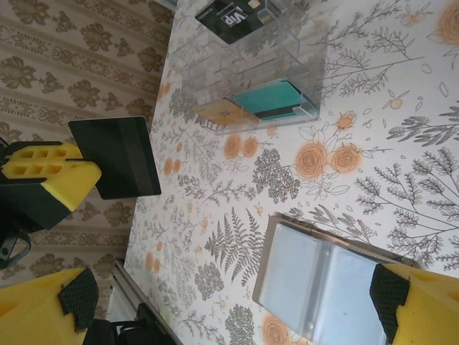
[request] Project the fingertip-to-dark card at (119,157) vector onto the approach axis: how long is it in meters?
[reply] 0.14
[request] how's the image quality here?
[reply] a bit soft and grainy, dimmer on the left
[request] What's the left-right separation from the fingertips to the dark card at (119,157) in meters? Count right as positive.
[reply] -0.09
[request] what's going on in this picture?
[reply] a yellow and black gripper is over a floral-patterned surface with a clear plastic holder of cards and a pale two-part tray or case on it, while a dark card shows up at the left.
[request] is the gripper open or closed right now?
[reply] it's open, with its two fingers spread wide apart.
